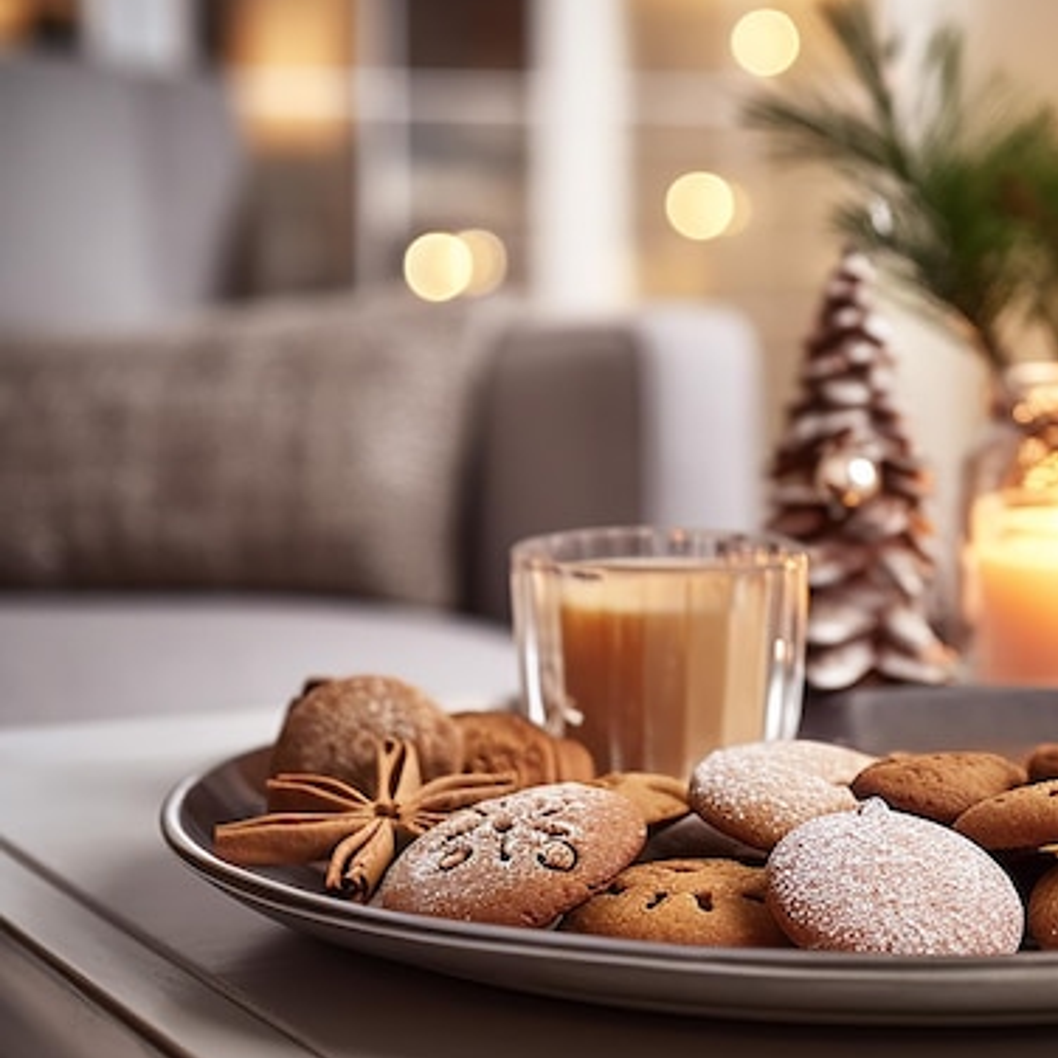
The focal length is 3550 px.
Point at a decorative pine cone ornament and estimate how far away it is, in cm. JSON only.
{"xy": [856, 499], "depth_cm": 114.7}
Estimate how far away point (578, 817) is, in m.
0.812
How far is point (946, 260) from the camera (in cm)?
129.5
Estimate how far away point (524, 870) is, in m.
0.796
